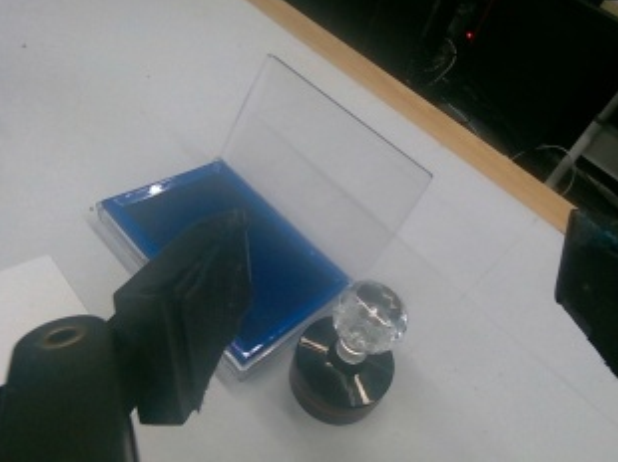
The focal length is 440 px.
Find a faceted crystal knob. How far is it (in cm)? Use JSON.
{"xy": [369, 313], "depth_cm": 18.7}
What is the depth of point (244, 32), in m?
0.489
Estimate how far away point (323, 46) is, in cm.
56.6
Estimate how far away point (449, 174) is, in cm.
41.7
